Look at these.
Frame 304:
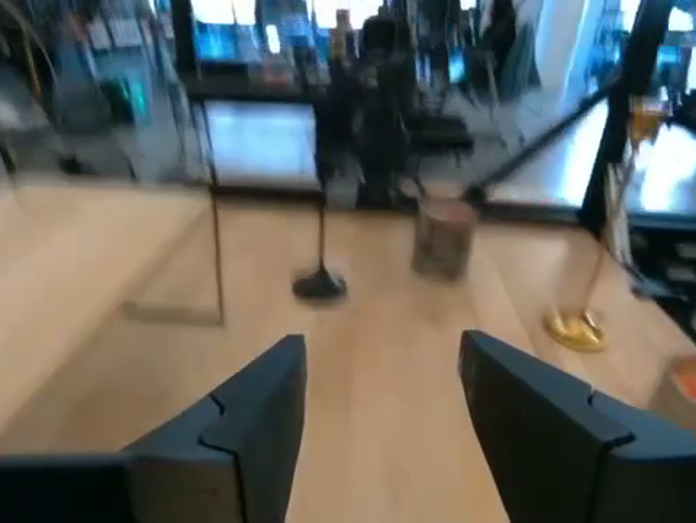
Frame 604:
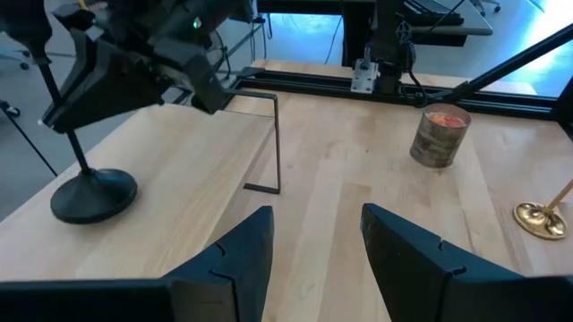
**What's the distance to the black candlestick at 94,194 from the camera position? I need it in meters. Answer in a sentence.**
The distance from the camera to the black candlestick at 94,194 comes out to 0.264m.

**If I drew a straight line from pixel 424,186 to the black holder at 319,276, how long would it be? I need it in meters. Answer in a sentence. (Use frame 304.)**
Going straight from pixel 424,186 to the black holder at 319,276 covers 0.366m.

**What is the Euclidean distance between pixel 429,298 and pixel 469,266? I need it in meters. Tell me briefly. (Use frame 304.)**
Measured in 3D, the distance from pixel 429,298 to pixel 469,266 is 0.111m.

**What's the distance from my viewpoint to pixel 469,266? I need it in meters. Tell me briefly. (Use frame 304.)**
Looking through the camera, pixel 469,266 is about 0.653m away.

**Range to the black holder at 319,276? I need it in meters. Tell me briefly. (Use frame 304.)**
The black holder at 319,276 sits 0.585m from the camera.

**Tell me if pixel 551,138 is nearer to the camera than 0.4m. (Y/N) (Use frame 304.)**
N

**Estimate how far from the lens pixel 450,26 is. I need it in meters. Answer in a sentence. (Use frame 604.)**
Relative to the camera, pixel 450,26 sits at a depth of 0.871m.

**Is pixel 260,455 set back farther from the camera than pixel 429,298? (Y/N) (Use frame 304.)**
N

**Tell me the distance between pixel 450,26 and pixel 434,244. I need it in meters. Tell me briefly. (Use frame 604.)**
A string stretched from pixel 450,26 to pixel 434,244 would measure 1.019m.

